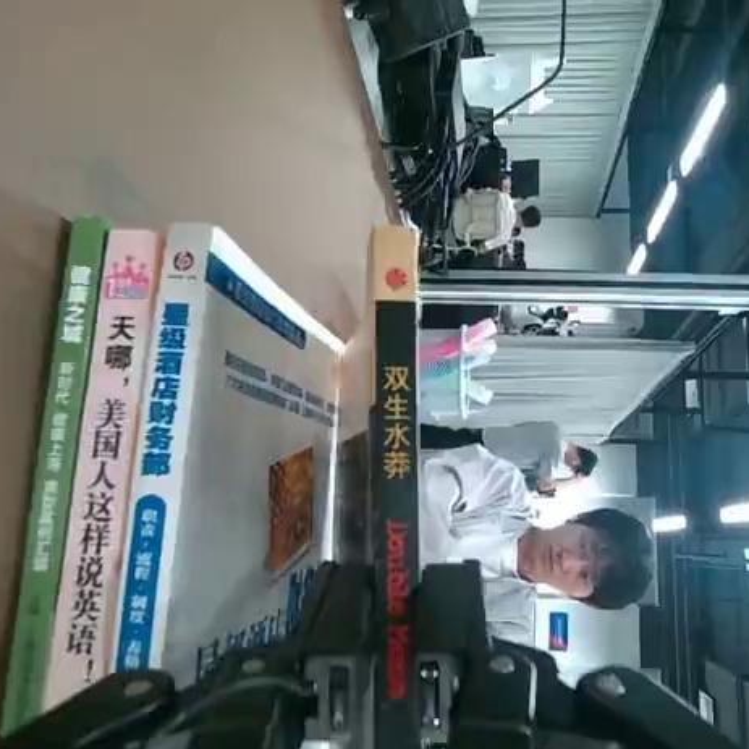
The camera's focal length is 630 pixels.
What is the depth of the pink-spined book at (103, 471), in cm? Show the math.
True size ≈ 1.5 cm
Opposite edges: (76, 467), (129, 475)
Size in pixels = √((129 - 76)² + (475 - 467)²) = 54 px
Depth = focal length · true size / size in pixels = 630 · 1.5 / 54 = 17.5 cm
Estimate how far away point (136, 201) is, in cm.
22.1
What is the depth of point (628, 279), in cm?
89.5
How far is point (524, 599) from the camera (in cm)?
132.7
